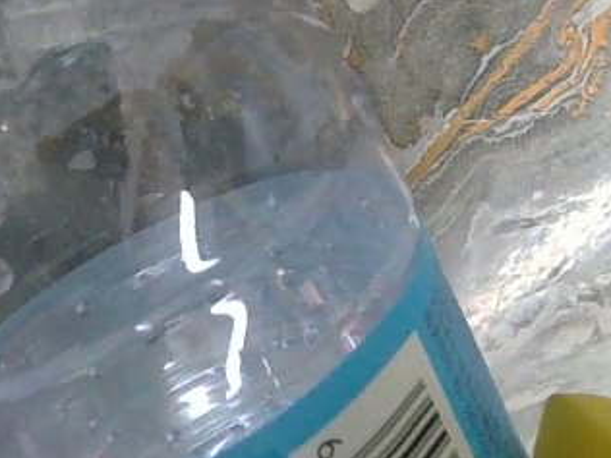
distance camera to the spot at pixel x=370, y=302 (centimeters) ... 7.5
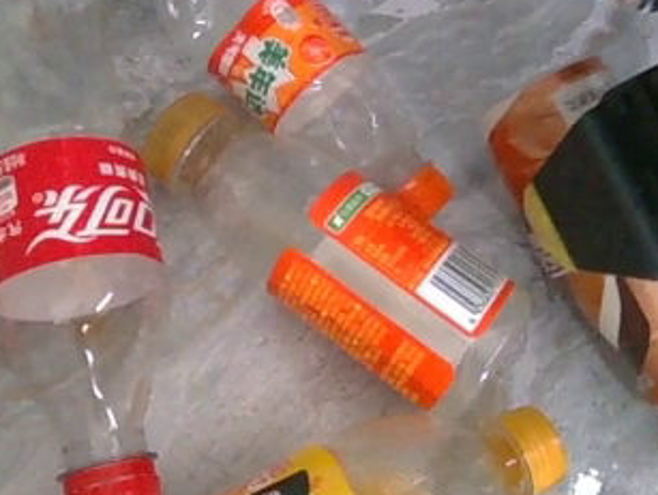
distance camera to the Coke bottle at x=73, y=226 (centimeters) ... 28.0
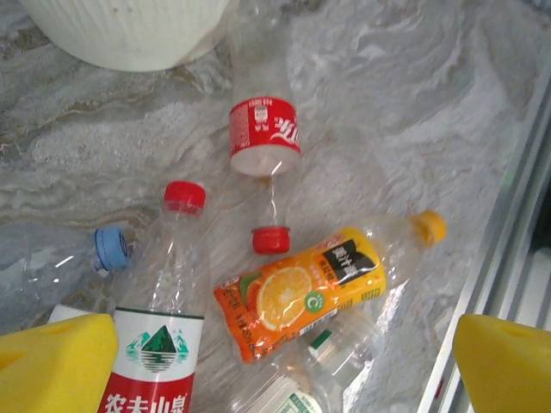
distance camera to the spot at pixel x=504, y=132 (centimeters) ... 39.5
